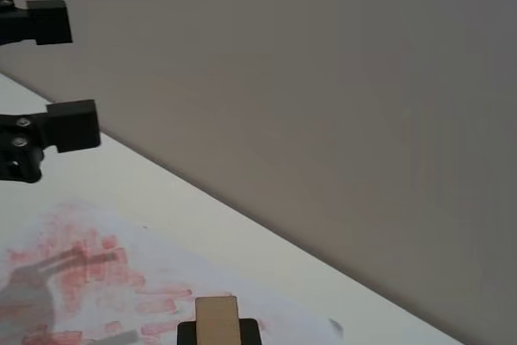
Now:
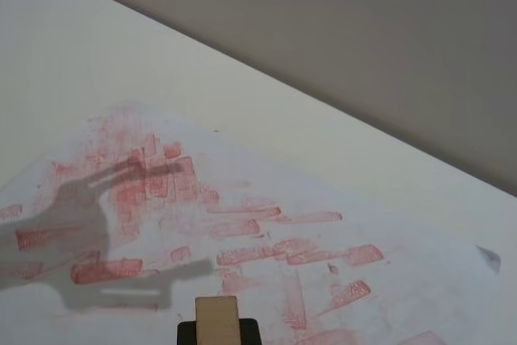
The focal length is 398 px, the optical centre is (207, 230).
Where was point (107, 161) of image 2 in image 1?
[54, 250]
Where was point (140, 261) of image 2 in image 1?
[80, 332]
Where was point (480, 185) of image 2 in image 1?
[335, 274]
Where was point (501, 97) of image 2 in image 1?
[340, 215]
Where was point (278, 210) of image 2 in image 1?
[189, 292]
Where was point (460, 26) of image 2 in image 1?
[310, 168]
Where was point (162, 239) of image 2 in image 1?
[98, 315]
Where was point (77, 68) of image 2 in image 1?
hidden
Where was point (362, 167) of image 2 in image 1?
[254, 259]
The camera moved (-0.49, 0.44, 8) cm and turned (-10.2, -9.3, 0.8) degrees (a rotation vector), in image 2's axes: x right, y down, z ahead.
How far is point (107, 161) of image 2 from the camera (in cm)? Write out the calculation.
Same point in image 1: (54, 250)
Lens distortion: small
With the camera's turn undone = (54, 250) rotated by (10.2, 9.3, -0.8) degrees = (124, 181)
Disparity in y = 181 - 161 = 20 px
Pixels from centre = 181 - 230 = -49 px
Depth = (focal length · move down - pixels from centre · move ahead) / disparity = (398 · 0.44 - (-49) · 8) / 20 = (175.12 - (-392)) / 20 = 567.12 / 20 = 28.4 cm
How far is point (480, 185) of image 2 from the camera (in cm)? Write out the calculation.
Same point in image 1: (335, 274)
Lens distortion: small
With the camera's turn undone = (335, 274) rotated by (10.2, 9.3, -0.8) degrees = (411, 201)
Disparity in x = 411 - 480 = -69 px
Pixels from centre = 411 - 207 = 204 px
Depth = (focal length · move right - pixels from centre · move ahead) / disparity = (398 · (-0.49) - 204 · 8) / (-69) = (-195.02 - 1632) / (-69) = -1827.02 / (-69) = 26.5 cm
